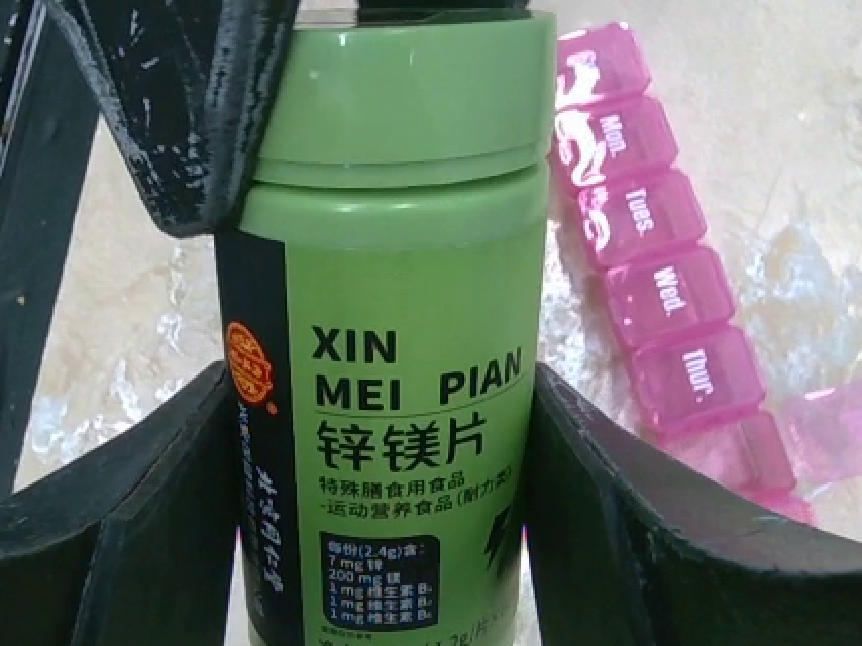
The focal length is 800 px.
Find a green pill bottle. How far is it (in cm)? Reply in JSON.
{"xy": [382, 253], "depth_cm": 9.7}
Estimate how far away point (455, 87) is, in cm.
9.2
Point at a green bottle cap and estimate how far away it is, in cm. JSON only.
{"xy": [396, 99], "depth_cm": 9.0}
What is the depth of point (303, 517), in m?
0.113
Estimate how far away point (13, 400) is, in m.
0.292
